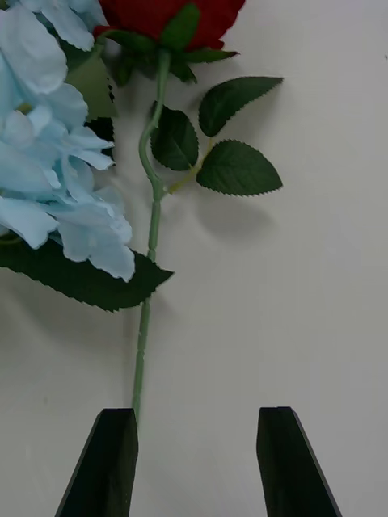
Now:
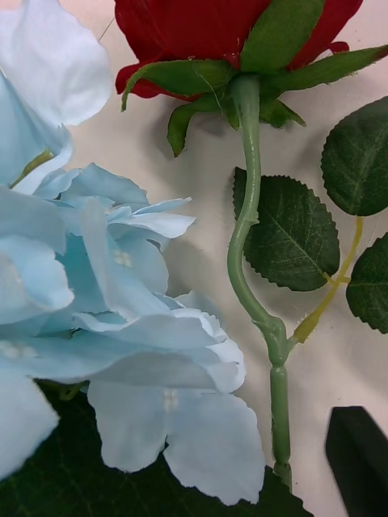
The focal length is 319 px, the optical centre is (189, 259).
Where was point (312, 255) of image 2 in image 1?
[184, 152]
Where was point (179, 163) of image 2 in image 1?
[124, 90]
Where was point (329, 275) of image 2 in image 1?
[191, 165]
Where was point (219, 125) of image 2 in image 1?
[151, 72]
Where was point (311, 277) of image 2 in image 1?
[182, 164]
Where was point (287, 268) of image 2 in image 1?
[171, 158]
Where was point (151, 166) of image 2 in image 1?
hidden
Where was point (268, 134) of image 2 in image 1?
[179, 84]
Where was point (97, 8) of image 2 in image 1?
out of view
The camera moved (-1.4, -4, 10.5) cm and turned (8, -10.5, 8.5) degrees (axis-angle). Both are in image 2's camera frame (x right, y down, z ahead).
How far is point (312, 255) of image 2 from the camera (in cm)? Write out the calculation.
Match in image 1: (184, 152)
Lens distortion: small
With the camera's turn undone = (184, 152) rotated by (-8, 10.5, -8.5) degrees = (230, 196)
Parallax in x = 230 - 312 = -82 px
Pixels from centre = 230 - 189 = 41 px
Depth = (focal length × move right - pixels from centre × move ahead) / parallax = (319 × (-1.4) - 41 × 10.5) / (-82) = (-446.6 - 430.5) / (-82) = -877.1 / (-82) = 10.7 cm
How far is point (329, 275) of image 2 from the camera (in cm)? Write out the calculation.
Match in image 1: (191, 165)
Lens distortion: small
With the camera's turn undone = (191, 165) rotated by (-8, 10.5, -8.5) degrees = (239, 207)
Parallax in x = 239 - 329 = -90 px
Pixels from centre = 239 - 189 = 50 px
Depth = (focal length × move right - pixels from centre × move ahead) / parallax = (319 × (-1.4) - 50 × 10.5) / (-90) = (-446.6 - 525) / (-90) = -971.6 / (-90) = 10.8 cm
